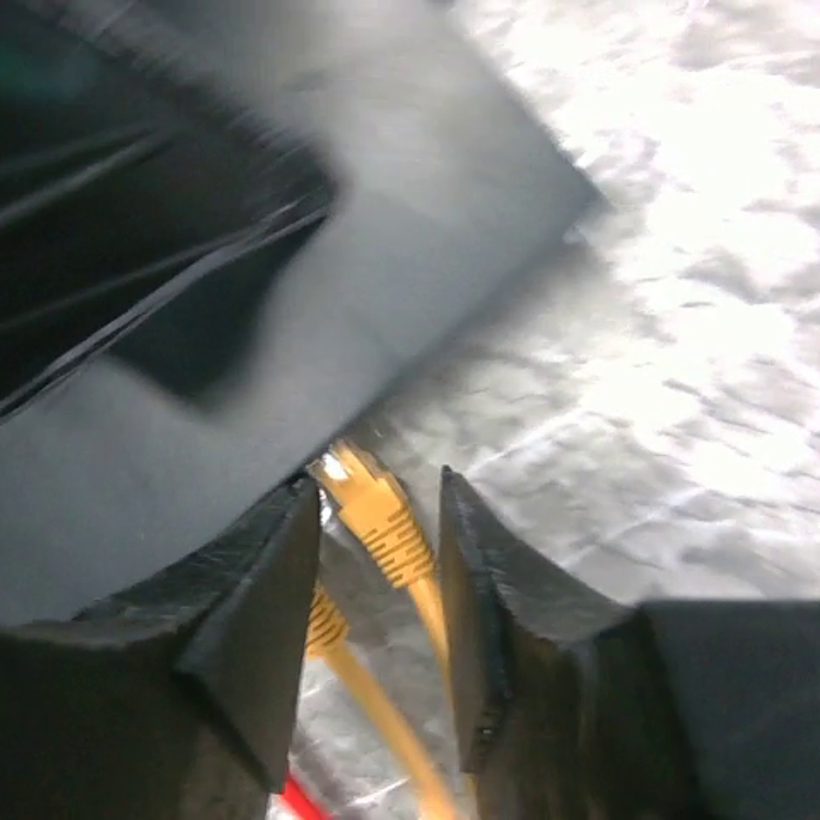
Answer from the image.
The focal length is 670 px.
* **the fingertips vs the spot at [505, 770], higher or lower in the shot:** higher
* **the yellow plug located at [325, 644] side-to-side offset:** left: 1.2cm
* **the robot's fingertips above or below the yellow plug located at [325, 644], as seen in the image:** above
